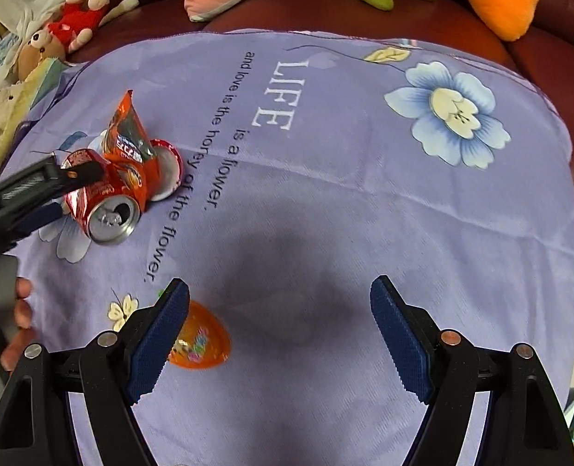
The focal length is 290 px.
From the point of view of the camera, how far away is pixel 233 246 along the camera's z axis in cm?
21.8

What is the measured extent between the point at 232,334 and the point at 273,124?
0.187m

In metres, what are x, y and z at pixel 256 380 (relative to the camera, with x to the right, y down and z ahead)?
(-0.021, 0.106, 0.182)

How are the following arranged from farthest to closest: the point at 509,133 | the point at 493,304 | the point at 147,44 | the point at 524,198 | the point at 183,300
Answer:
the point at 147,44 > the point at 509,133 > the point at 524,198 > the point at 493,304 > the point at 183,300

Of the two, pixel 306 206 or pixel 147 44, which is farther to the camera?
pixel 147 44

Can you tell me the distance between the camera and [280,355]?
0.611 ft

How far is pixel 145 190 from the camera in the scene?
0.698 ft

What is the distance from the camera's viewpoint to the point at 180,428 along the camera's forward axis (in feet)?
0.568

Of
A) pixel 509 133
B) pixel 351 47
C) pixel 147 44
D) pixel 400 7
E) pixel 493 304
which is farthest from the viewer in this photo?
pixel 400 7

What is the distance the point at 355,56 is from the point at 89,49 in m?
0.733

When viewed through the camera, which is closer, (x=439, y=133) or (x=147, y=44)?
(x=439, y=133)

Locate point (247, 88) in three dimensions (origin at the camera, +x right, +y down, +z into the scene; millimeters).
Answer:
(-42, -154, 275)

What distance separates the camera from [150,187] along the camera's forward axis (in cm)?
21.4

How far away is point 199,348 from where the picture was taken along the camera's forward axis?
7.13 inches

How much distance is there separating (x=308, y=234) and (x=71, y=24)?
899 mm

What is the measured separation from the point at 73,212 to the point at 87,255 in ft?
0.175

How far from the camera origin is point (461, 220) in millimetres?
196

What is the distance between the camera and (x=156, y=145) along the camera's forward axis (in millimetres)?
218

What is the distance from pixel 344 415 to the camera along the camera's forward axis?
164 mm

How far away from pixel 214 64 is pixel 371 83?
0.620 ft

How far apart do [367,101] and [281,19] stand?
334mm

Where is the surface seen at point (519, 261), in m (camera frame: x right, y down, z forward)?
(0.190, 0.029, 0.175)
